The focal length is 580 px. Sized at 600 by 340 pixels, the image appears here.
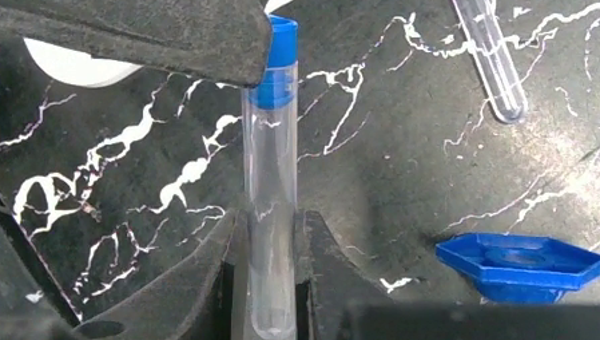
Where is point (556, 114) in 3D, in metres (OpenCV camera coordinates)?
(0.101, -0.022, 0.227)

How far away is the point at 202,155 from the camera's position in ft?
0.860

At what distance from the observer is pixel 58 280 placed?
28.0cm

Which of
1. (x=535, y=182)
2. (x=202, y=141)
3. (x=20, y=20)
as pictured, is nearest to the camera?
(x=20, y=20)

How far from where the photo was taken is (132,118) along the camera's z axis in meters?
0.270

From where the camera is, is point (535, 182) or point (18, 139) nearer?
point (535, 182)

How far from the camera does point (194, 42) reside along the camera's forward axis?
0.334ft

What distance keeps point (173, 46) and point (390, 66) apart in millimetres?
155

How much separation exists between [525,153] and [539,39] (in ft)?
0.149

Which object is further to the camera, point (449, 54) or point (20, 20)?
point (449, 54)

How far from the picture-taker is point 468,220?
0.235 meters

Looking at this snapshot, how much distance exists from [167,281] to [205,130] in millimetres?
172

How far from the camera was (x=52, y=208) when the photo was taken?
28.1 cm

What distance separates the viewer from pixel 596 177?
0.733 ft

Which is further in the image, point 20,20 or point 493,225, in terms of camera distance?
point 493,225

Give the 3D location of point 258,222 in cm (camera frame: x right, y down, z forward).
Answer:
(-1.0, 1.3, 14.6)

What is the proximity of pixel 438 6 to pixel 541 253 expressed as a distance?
0.106 m

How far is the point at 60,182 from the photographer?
28.0cm

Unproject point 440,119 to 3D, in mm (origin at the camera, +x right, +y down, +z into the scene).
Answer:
(58, -21, 237)

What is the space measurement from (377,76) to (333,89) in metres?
0.019

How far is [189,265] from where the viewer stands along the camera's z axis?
0.338 feet

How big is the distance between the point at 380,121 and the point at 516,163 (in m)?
0.057

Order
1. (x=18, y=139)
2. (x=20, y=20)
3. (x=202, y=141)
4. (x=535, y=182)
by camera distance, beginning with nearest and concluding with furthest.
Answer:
(x=20, y=20) < (x=535, y=182) < (x=202, y=141) < (x=18, y=139)
